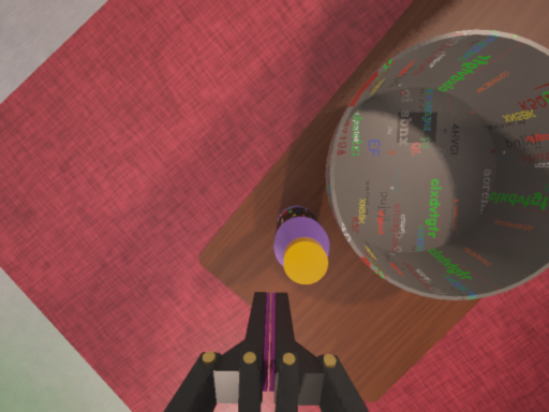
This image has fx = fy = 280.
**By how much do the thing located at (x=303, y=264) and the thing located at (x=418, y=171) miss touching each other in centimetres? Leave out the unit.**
1.3

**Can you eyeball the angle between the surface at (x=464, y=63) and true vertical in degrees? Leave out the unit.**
7

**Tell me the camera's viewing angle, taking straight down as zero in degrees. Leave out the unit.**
7

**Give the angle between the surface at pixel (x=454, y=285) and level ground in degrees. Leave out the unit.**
86

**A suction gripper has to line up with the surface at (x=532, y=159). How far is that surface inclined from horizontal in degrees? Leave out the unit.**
82

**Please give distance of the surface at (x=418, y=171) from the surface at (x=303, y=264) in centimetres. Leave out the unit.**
19.6

